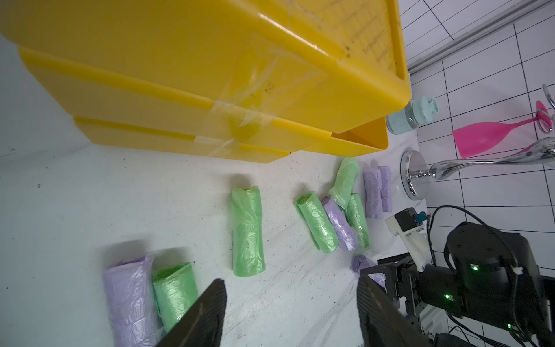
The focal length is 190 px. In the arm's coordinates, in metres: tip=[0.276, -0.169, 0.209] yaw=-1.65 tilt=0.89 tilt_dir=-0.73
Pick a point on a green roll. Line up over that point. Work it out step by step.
Green roll: at (245, 208)
Spot straight below the gripper: (195, 241)
Gap right in the image ≈ 0.049 m
Gap up in the image ≈ 0.038 m
Image right, in the arm's axes = (cos(yaw), sin(yaw)) = (cos(-1.65), sin(-1.65)) = (-0.079, -0.997)
Image up, in the arm's axes = (-sin(yaw), cos(yaw)) = (0.997, -0.079)
Move = gap right × image right + gap up × image up = 0.049 × (-0.079, -0.997) + 0.038 × (0.997, -0.079) = (0.034, -0.052) m
Target = tip + move = (0.276, -0.169) + (0.034, -0.052) = (0.310, -0.221) m
Length of the move = √(0.034² + (-0.052)²) = 0.062 m
Lined up already (within 0.02 m)? 0.062 ≥ 0.02, so no
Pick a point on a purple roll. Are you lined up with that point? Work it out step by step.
Purple roll: at (347, 237)
Spot straight below the gripper: (195, 241)
Gap right in the image ≈ 0.259 m
Gap up in the image ≈ -0.008 m (measured parallel to the ground, though from here the point appears above the landing spot)
Image right, in the arm's axes = (cos(yaw), sin(yaw)) = (cos(-1.65), sin(-1.65)) = (-0.079, -0.997)
Image up, in the arm's axes = (-sin(yaw), cos(yaw)) = (0.997, -0.079)
Move = gap right × image right + gap up × image up = 0.259 × (-0.079, -0.997) + (-0.008) × (0.997, -0.079) = (-0.028, -0.258) m
Target = tip + move = (0.276, -0.169) + (-0.028, -0.258) = (0.248, -0.427) m
Length of the move = √((-0.028)² + (-0.258)²) = 0.260 m
Lined up (within 0.02 m)? 0.260 ≥ 0.02, so no
